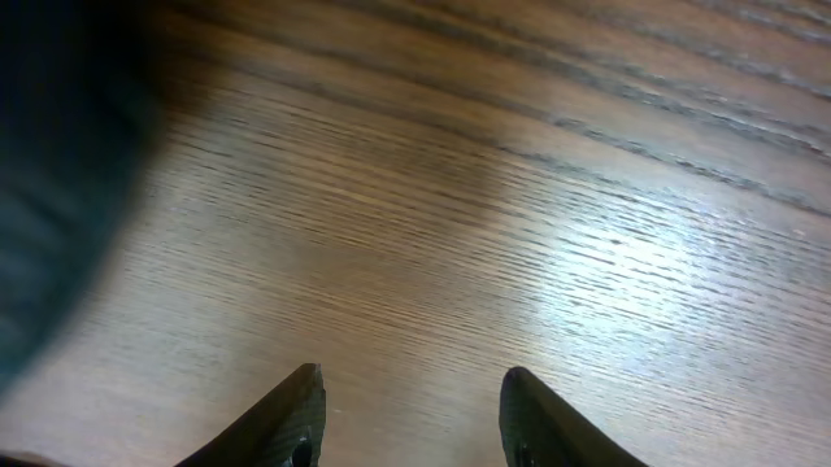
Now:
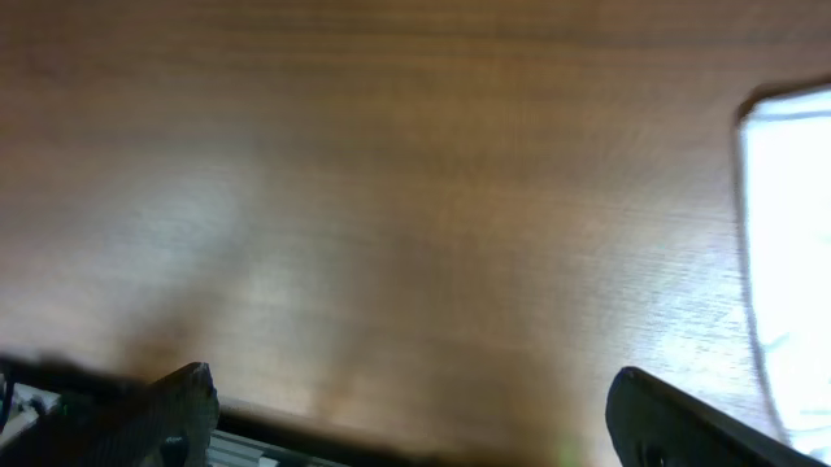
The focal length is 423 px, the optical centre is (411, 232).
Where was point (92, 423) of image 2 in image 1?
on the gripper
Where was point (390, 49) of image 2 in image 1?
[483, 91]
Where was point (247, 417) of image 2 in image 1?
out of view
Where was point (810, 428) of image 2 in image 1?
out of view
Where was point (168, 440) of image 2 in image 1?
on the gripper
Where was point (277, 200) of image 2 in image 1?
[161, 289]
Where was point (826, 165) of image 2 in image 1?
out of view
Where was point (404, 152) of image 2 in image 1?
[446, 285]
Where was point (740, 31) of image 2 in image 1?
out of view
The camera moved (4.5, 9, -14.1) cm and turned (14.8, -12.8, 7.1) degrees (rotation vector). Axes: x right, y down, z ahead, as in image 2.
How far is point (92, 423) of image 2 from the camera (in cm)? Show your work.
In image 1: it moves with the camera, so can't triangulate
Estimated depth ≈ 6.4 cm
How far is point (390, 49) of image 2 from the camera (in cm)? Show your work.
In image 1: (483, 91)
Lens distortion: small
Without the rotation = (483, 91) rotated by (-14.8, 12.8, -7.1) degrees = (567, 187)
Parallax in x = 567 − 390 = 177 px
Pixels from centre = 567 − 411 = 156 px
Depth = (focal length × move right − pixels from centre × move ahead) / parallax = (423 × 4.5 − 156 × (-14.1)) / 177 = (1903.5 − (-2199.6)) / 177 = 4103.1 / 177 = 23.2 cm
